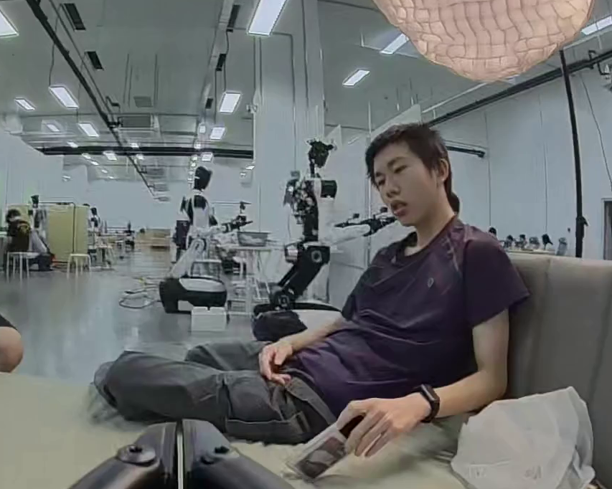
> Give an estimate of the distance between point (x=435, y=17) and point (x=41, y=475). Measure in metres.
1.587 metres
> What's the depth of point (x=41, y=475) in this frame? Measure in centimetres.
46.3 centimetres
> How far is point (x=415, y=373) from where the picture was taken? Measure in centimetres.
78.3 centimetres
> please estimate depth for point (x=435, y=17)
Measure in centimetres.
121.8 centimetres
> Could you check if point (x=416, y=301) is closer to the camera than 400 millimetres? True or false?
False
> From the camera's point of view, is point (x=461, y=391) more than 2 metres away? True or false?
False
